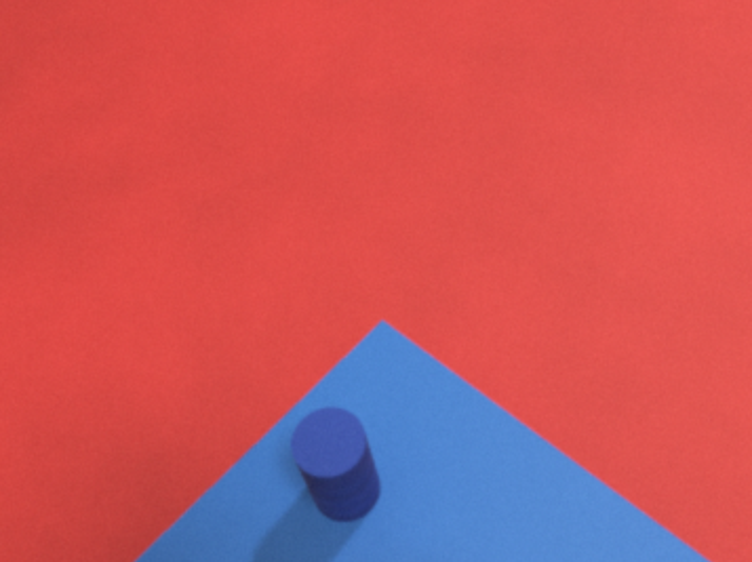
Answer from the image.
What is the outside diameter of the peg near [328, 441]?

1.4 cm

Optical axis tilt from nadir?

35°

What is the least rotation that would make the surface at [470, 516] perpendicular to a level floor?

90°

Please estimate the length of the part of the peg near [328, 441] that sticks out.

2.2 cm

